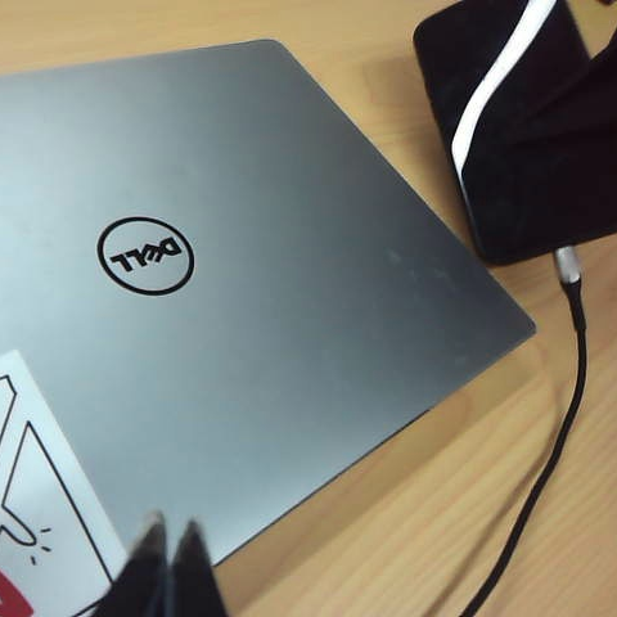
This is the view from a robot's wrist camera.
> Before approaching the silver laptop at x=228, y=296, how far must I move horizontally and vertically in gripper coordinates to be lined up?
7 mm right, then 33 mm down
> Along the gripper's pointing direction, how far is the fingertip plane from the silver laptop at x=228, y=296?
150 mm
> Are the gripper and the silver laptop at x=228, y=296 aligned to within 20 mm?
nope
